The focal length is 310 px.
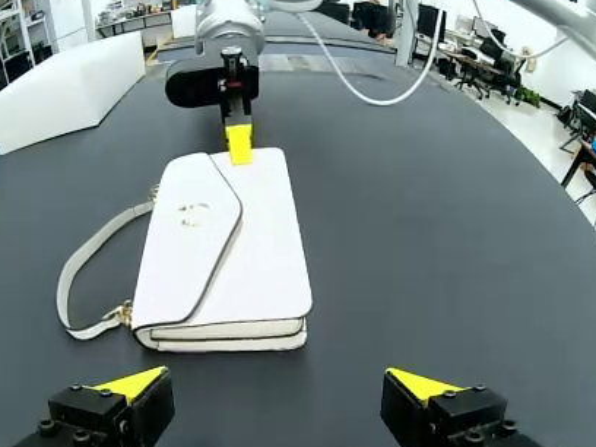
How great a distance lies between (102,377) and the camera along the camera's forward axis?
20.0 centimetres

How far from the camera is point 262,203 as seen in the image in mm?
283

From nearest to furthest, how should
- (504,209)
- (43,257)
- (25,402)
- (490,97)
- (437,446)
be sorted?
(437,446), (25,402), (43,257), (504,209), (490,97)

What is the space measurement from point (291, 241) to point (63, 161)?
480 millimetres

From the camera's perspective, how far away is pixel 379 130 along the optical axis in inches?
21.37

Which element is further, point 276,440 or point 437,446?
point 276,440

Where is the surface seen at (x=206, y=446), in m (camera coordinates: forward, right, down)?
(0.175, -0.065, 0.160)

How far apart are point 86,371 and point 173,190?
0.641 feet

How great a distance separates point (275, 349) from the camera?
23.9 centimetres

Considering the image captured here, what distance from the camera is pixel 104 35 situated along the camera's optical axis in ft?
12.36

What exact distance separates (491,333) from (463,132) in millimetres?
505

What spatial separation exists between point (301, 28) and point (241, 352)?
5.503ft

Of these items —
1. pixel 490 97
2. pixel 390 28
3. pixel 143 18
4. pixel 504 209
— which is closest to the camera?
pixel 504 209

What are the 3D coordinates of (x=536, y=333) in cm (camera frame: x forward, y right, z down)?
(26.2, 28.1, 11.2)

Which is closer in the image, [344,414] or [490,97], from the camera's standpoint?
[344,414]

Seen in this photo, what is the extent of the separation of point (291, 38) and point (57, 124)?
102.4 cm

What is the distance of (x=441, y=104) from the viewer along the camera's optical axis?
727mm

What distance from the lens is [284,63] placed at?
852mm

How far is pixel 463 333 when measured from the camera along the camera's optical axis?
26.0 cm

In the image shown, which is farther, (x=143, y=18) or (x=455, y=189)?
(x=143, y=18)

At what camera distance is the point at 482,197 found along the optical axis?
43.0 cm

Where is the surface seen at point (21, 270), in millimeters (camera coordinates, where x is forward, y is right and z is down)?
(266, -342, 44)

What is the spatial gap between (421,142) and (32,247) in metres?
0.65
